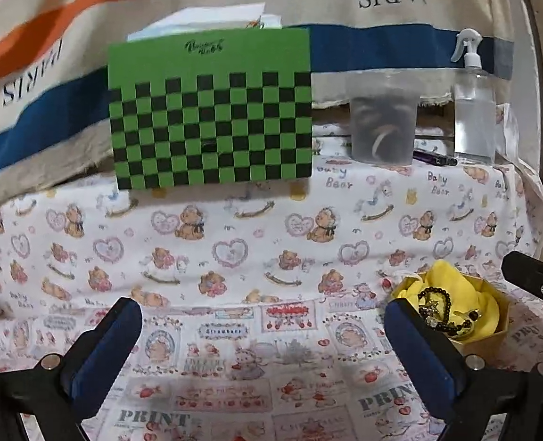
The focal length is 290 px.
which farther the box seen at x=486, y=341 vs the spot at pixel x=223, y=314 = spot at pixel x=223, y=314
d(the box seen at x=486, y=341, the spot at pixel x=273, y=3) (m) = 0.42
the spot at pixel x=171, y=125 depth (from camera) (m) = 0.22
